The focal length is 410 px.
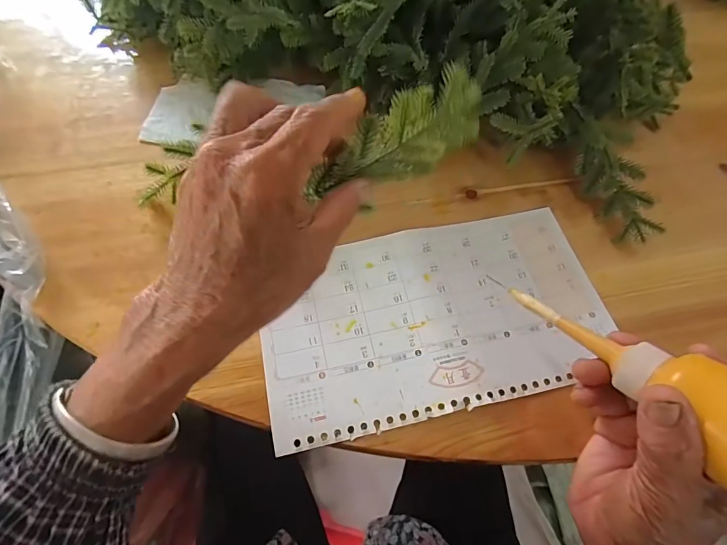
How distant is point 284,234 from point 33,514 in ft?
0.477

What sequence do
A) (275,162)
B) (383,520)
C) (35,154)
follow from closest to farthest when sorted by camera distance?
1. (275,162)
2. (35,154)
3. (383,520)

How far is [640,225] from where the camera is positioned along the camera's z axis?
323 millimetres

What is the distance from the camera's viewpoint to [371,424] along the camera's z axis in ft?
0.861

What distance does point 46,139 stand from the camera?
361 mm

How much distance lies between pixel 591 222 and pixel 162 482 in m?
0.567

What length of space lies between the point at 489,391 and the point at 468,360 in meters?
0.023

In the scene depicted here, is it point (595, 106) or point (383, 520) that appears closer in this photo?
point (595, 106)

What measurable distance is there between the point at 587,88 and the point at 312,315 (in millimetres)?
307

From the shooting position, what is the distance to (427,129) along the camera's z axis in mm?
223

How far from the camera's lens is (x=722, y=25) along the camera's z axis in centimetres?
49.8

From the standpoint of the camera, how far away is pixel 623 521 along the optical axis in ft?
0.663

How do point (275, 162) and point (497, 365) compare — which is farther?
point (497, 365)

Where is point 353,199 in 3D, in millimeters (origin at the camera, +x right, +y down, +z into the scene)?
(-5, -39, 219)

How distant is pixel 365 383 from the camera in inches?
10.81

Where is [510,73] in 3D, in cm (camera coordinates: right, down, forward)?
(11.3, -15.3, 31.6)

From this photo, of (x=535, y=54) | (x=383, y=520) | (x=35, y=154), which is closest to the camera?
(x=535, y=54)

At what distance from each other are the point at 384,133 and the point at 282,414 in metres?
0.183

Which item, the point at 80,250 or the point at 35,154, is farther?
the point at 35,154

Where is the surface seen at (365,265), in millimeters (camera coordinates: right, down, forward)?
(2, -6, 316)

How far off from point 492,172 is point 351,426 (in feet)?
0.819

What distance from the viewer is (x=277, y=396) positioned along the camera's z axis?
26.9cm

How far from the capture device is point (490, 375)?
0.276 metres
